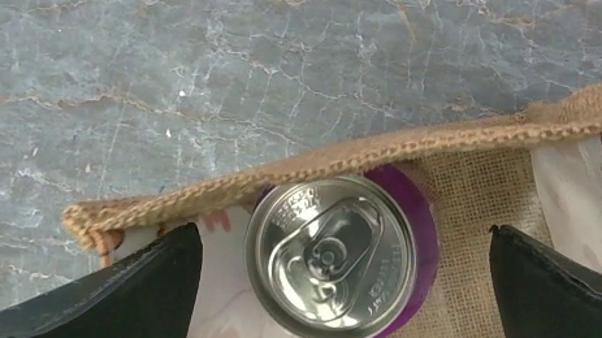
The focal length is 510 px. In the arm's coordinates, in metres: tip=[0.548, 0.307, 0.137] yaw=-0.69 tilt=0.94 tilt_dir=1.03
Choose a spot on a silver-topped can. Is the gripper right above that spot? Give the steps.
Silver-topped can: at (342, 248)
Going straight down, the gripper lands at: (344, 241)
Error right in the picture ~ -0.001 m
Error up in the picture ~ -0.002 m
Picture right, in the arm's axes = (cos(yaw), sin(yaw)) = (cos(-0.69), sin(-0.69)) = (0.771, -0.637)
Picture up, in the arm's axes = (-sin(yaw), cos(yaw)) = (0.637, 0.771)
Move = error right * picture right + error up * picture up = -0.001 * (0.771, -0.637) + (-0.002) * (0.637, 0.771) = (-0.002, -0.001) m
New position = tip + move = (0.548, 0.307) + (-0.002, -0.001) = (0.546, 0.306) m
Distance to move = sqrt((-0.002)**2 + (-0.001)**2) = 0.002 m
Lined up (within 0.02 m)? 0.002 < 0.02, so yes
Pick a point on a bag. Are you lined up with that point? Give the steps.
Bag: at (548, 170)
Going straight down, the gripper lands at: (344, 241)
Error right in the picture ~ 0.073 m
Error up in the picture ~ 0.025 m
Picture right, in the arm's axes = (cos(yaw), sin(yaw)) = (cos(-0.69), sin(-0.69)) = (0.771, -0.637)
Picture up, in the arm's axes = (-sin(yaw), cos(yaw)) = (0.637, 0.771)
Move = error right * picture right + error up * picture up = 0.073 * (0.771, -0.637) + 0.025 * (0.637, 0.771) = (0.072, -0.027) m
New position = tip + move = (0.548, 0.307) + (0.072, -0.027) = (0.620, 0.280) m
Distance to move = sqrt(0.072**2 + (-0.027)**2) = 0.077 m
Lined up (within 0.02 m)? 0.077 >= 0.02, so no
